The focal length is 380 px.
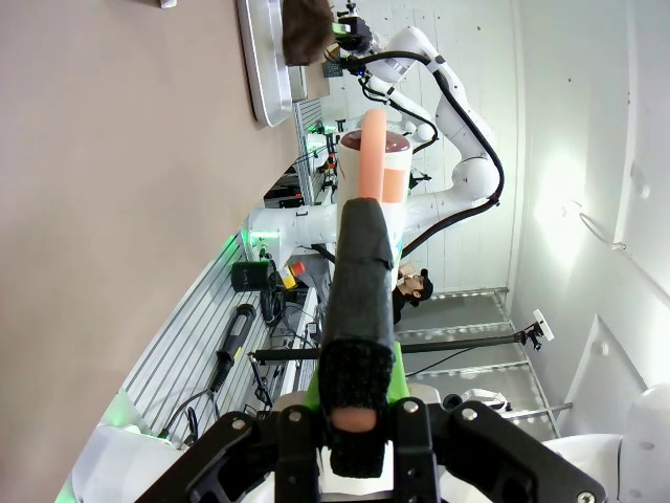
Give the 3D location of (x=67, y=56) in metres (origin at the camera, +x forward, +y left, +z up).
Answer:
(0.217, 0.229, 0.179)

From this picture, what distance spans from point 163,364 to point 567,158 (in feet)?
11.582

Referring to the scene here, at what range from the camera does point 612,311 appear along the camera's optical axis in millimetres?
2474

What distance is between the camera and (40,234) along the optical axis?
0.212 m

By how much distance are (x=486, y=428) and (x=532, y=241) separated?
4421 mm

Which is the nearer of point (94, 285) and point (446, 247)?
point (94, 285)

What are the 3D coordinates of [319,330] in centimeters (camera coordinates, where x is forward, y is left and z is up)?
(134.9, 8.1, -21.4)

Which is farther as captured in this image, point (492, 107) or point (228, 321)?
point (492, 107)

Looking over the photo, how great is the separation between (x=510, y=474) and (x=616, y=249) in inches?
122.49

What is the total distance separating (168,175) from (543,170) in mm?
3911

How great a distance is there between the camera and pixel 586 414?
2.861m

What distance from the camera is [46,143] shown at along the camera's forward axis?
212 millimetres

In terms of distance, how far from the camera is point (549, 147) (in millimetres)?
3231

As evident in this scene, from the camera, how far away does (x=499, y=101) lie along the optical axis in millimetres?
3678

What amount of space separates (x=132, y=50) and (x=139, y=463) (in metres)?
0.459

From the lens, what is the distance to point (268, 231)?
1.048 metres

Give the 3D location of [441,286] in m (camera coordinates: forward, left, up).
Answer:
(4.851, -1.302, -0.202)

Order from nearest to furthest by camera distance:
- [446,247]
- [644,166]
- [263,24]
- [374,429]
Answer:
[374,429], [263,24], [644,166], [446,247]

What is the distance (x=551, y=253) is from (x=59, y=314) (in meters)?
4.073

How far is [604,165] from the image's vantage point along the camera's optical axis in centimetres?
237.9

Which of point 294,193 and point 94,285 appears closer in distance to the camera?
point 94,285

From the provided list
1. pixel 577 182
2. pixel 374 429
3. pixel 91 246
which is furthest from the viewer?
pixel 577 182

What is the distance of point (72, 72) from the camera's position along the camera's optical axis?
0.228 metres
